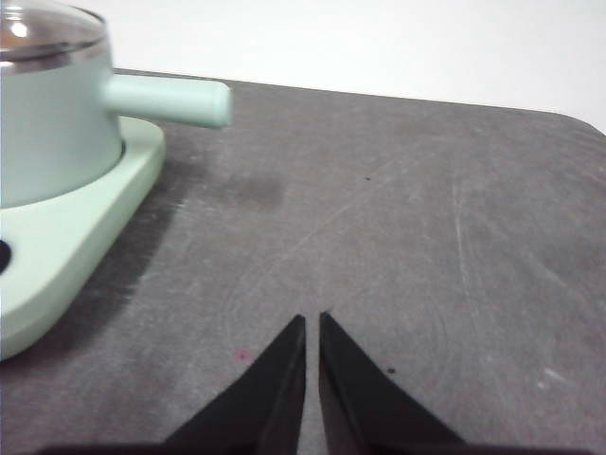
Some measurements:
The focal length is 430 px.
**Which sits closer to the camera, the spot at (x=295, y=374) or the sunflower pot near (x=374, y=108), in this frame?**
I can't find the sunflower pot in this picture.

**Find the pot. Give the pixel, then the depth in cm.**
(x=52, y=124), 25.7 cm

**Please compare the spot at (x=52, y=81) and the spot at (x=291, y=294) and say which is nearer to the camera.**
the spot at (x=52, y=81)

